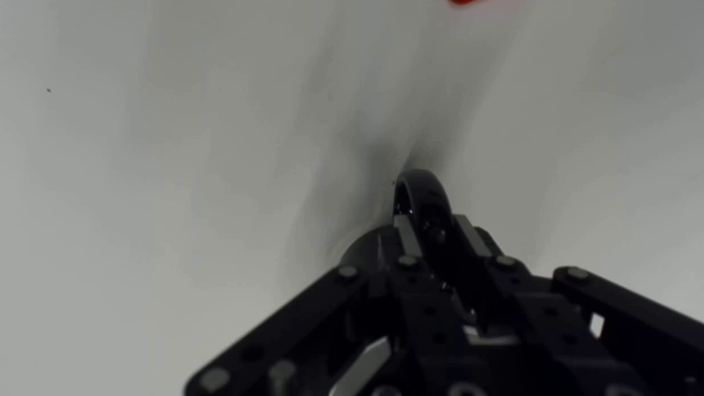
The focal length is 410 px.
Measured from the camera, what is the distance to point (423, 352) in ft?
0.279

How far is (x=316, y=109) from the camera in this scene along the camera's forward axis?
0.713ft

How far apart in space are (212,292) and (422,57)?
0.179m

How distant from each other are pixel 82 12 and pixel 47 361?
213mm

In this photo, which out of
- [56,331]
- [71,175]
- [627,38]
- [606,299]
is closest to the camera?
[606,299]

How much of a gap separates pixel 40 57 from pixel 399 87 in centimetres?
18.6

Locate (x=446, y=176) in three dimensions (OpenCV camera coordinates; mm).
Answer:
(51, -12, 225)

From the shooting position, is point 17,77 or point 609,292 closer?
point 609,292

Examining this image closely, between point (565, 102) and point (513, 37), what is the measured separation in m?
0.043

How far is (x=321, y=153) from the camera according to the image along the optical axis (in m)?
0.224

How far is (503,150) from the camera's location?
219 mm

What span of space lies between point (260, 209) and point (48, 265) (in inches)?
5.25

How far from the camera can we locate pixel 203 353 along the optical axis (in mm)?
260

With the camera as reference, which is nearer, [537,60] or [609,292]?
[609,292]

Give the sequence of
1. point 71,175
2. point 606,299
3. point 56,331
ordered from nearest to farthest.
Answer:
point 606,299, point 71,175, point 56,331

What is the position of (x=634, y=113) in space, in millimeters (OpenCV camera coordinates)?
(145, -43, 211)

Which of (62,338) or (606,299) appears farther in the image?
(62,338)

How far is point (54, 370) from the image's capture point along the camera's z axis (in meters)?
0.267

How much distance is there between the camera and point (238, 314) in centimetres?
25.2

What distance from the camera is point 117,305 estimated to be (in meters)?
0.253

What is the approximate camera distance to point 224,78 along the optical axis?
21.5 centimetres

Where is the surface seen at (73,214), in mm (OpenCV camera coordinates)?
(-159, 10, 239)
